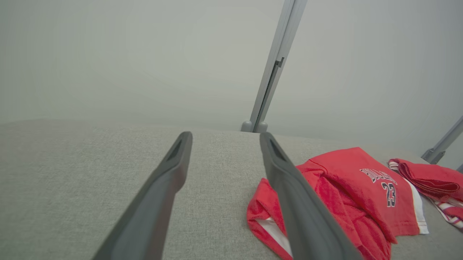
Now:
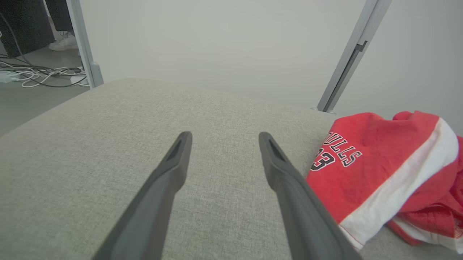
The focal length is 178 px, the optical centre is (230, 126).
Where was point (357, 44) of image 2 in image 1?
[276, 61]
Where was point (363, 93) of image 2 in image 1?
[287, 104]
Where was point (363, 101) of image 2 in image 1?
[288, 111]
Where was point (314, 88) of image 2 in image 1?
[244, 103]
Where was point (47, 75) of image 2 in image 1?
out of view
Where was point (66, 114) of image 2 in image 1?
out of view
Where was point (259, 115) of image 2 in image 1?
hidden
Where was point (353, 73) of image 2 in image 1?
[276, 86]
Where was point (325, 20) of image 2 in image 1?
[244, 40]
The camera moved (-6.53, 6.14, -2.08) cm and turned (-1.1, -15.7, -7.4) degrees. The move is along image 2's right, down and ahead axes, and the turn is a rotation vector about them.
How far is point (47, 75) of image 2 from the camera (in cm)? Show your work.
Match in image 1: out of view, so can't triangulate
Depth by eye ≈ 114.0 cm
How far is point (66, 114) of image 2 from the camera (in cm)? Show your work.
Match in image 1: out of view, so can't triangulate
Depth by eye ≈ 28.2 cm
